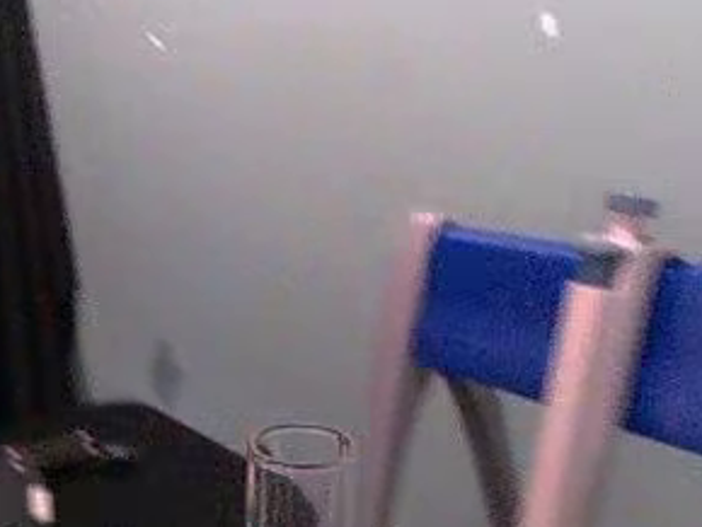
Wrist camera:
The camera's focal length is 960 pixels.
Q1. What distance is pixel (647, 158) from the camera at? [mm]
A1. The camera is 500 mm from pixel (647, 158).

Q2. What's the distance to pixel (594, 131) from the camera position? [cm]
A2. That's 52.1 cm.

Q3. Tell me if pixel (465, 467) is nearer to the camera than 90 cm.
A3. yes

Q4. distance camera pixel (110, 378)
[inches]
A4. Roughly 42.5 in from the viewpoint.

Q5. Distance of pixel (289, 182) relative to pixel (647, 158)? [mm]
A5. roughly 311 mm

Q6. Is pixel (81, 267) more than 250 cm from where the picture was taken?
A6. no

